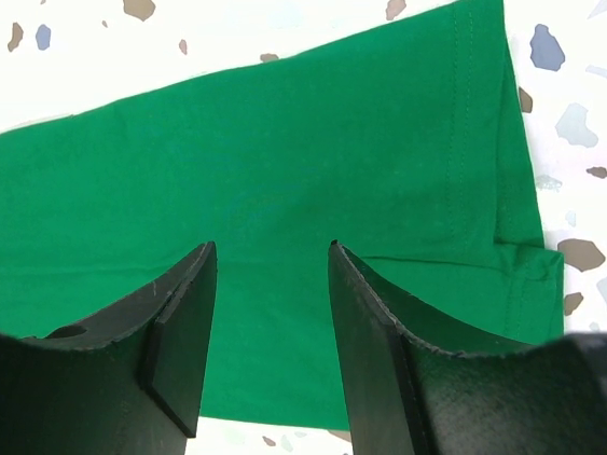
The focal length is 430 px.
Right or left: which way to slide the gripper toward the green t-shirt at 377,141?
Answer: right
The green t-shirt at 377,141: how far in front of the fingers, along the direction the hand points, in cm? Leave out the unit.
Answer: 7.9
